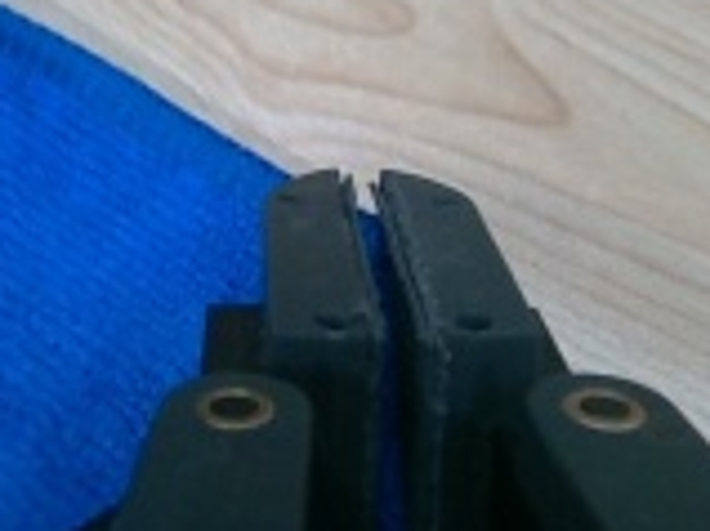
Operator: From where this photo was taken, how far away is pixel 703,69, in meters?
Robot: 0.133 m
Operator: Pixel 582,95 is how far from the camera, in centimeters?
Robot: 13.2 cm
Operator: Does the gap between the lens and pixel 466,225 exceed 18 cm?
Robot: no
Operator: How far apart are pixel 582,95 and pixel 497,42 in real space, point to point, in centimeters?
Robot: 1.4 cm
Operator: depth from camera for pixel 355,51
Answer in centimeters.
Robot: 13.6 cm
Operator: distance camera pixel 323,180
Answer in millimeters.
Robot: 99 mm
